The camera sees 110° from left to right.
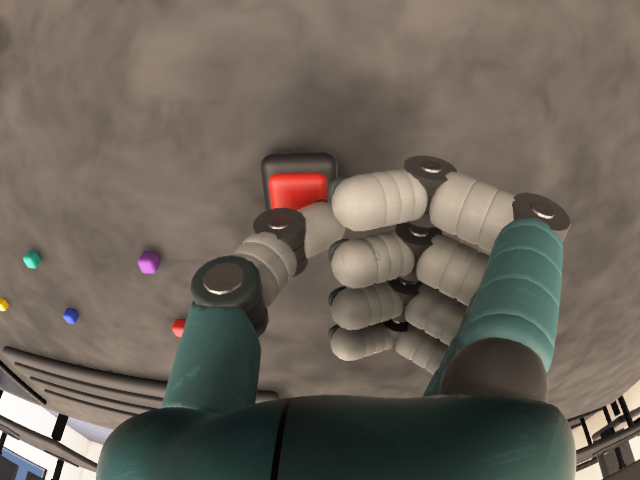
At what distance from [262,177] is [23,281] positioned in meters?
0.27

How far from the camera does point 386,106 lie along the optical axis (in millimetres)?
138

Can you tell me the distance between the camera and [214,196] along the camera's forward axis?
169 mm

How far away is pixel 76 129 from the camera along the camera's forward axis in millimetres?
140

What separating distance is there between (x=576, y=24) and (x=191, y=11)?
177mm

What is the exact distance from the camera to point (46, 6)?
9.4cm

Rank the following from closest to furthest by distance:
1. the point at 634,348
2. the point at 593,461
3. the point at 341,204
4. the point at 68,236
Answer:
the point at 341,204 < the point at 68,236 < the point at 634,348 < the point at 593,461

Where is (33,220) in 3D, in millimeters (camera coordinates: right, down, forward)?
(-208, -14, 178)

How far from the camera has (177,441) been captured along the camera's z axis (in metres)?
0.04

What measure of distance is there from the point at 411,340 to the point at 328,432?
0.10 m

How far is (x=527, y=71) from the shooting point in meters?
0.12

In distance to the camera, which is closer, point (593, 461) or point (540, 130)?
point (540, 130)

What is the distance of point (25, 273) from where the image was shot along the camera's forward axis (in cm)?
21.5

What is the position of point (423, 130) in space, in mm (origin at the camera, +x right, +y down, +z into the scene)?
(49, -51, 145)

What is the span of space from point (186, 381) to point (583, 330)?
14.52 inches

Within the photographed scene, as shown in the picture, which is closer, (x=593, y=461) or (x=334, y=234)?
(x=334, y=234)

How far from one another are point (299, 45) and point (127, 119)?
9.2cm

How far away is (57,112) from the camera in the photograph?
0.433ft

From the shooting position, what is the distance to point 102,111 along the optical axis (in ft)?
0.44

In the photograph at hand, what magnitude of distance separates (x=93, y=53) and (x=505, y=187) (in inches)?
8.84

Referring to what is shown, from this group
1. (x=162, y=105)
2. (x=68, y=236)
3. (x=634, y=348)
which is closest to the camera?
(x=162, y=105)

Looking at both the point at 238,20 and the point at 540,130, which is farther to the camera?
the point at 540,130

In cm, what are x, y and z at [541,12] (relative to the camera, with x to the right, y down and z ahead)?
(10.0, -10.3, 10.2)
